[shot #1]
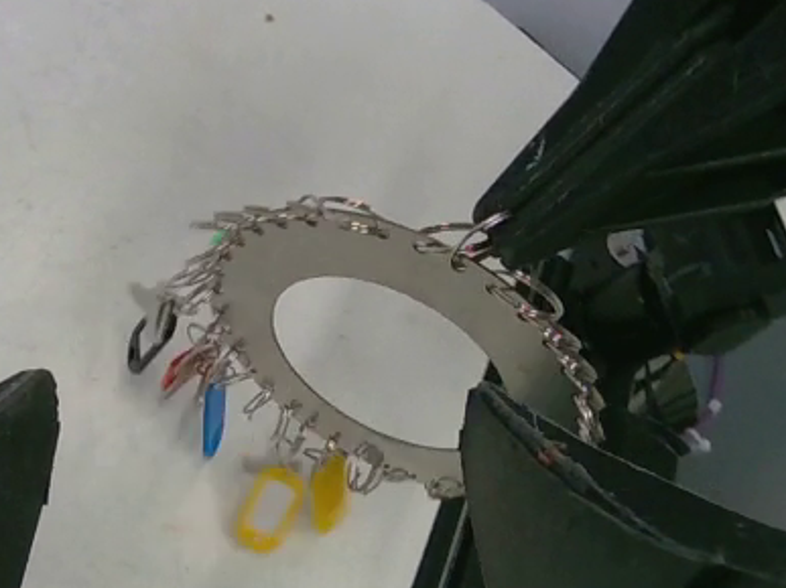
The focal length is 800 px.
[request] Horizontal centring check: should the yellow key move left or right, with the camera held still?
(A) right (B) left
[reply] A
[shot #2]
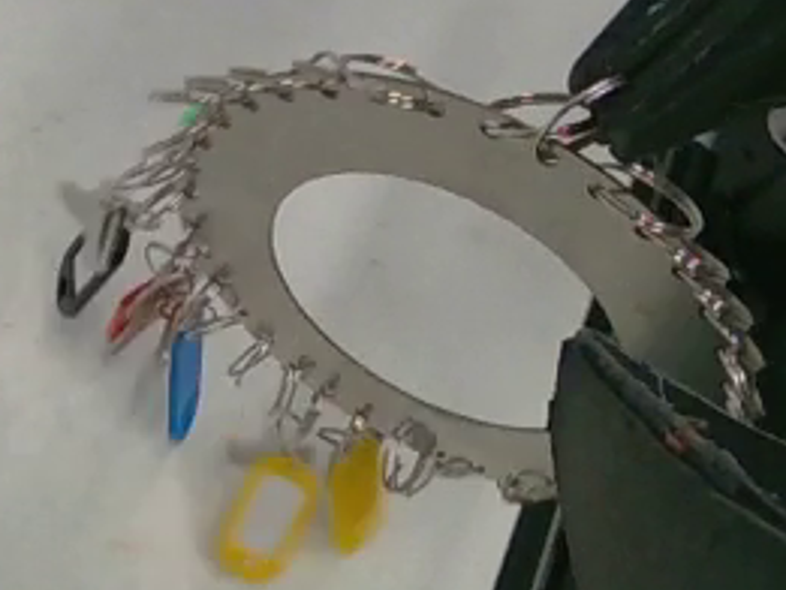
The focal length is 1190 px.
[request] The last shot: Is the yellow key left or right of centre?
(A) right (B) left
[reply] B
